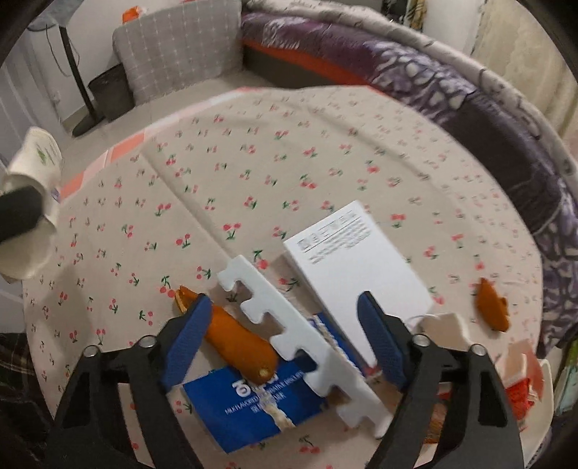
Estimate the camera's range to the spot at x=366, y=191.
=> Depth: 7.9 inches.
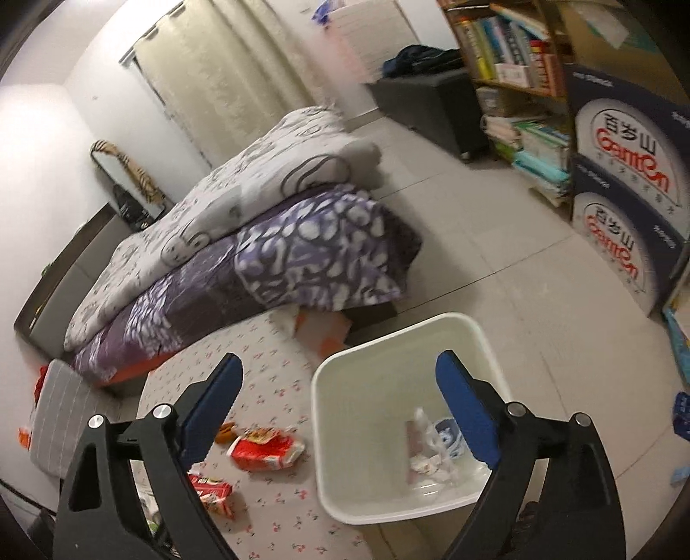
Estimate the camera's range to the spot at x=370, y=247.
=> Depth: 18.1 inches.
